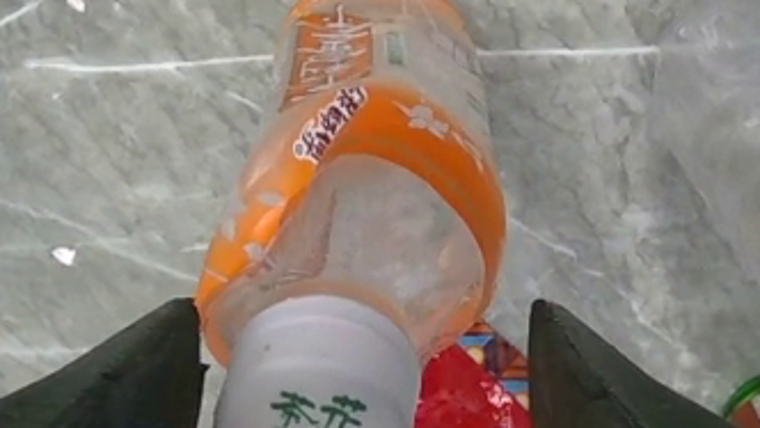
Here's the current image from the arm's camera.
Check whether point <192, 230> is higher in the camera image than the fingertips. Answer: Yes.
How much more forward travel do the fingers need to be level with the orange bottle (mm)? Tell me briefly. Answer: 12 millimeters more.
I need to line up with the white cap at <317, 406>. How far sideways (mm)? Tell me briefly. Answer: From here, 5 millimeters left.
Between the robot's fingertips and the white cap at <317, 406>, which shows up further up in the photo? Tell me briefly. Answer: The robot's fingertips are further up in the photo.
